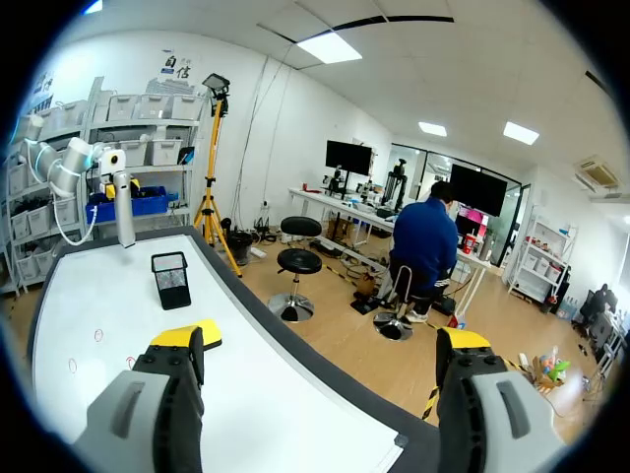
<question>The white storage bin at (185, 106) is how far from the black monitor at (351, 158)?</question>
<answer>~191.7cm</answer>
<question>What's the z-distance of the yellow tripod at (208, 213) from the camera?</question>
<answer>172.4cm.</answer>
